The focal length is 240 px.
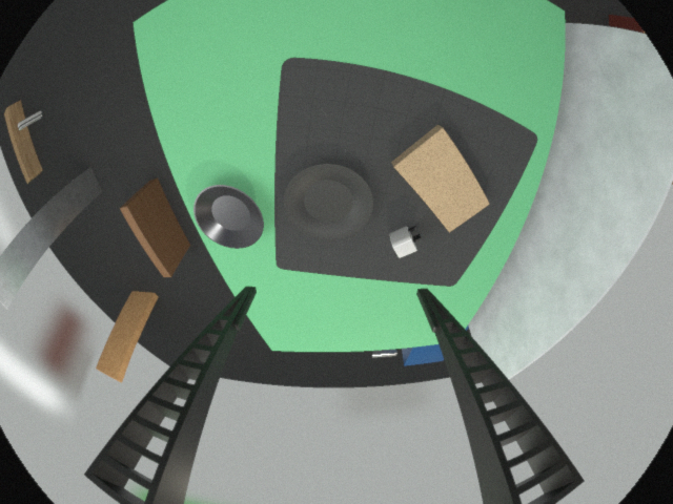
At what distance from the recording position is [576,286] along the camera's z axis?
30.3 centimetres

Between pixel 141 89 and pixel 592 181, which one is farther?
pixel 141 89

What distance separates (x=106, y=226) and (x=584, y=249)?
2867 millimetres

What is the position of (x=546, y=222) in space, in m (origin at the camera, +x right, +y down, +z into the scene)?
(0.500, -0.071, 0.401)

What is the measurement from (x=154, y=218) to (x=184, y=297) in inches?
48.19

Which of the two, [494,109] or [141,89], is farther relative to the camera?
[141,89]

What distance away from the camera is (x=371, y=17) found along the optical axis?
0.192 meters

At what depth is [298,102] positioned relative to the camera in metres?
0.279

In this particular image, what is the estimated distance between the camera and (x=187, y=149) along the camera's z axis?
1.039 ft

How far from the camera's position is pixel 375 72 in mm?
248

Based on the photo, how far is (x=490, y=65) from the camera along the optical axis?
8.43 inches

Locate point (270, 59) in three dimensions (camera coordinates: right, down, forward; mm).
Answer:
(-88, -259, 234)

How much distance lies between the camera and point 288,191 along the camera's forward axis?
0.362 metres

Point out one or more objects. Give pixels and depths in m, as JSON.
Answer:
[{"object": "box", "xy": [442, 177], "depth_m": 0.331}, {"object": "plug", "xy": [404, 240], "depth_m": 0.399}, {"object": "plate", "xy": [228, 216], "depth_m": 0.409}]

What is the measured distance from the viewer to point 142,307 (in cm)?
192.0

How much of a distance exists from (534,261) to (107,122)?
7.315ft

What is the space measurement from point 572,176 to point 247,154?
0.630m

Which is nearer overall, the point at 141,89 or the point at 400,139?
the point at 400,139
